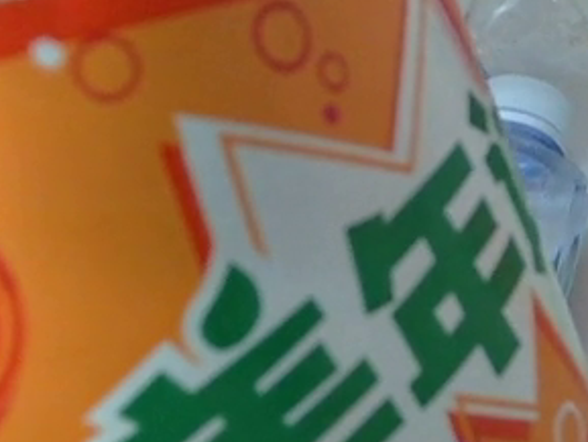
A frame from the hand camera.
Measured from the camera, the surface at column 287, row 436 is 1.8 in away.
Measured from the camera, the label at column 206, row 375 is 1.8 in away.
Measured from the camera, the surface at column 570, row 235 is 9.8 in away.
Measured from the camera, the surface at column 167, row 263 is 1.8 in away.
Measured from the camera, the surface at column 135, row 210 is 1.8 in away.
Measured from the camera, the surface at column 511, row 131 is 9.4 in away.
